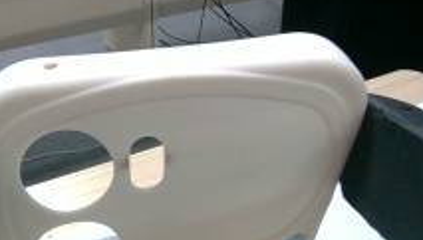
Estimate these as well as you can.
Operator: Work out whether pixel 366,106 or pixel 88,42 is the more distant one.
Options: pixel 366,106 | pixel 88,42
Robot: pixel 88,42
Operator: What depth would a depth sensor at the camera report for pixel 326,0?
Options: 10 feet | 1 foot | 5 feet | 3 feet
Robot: 5 feet
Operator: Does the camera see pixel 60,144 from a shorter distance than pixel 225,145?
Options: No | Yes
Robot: No
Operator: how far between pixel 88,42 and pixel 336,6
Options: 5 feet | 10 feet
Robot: 5 feet
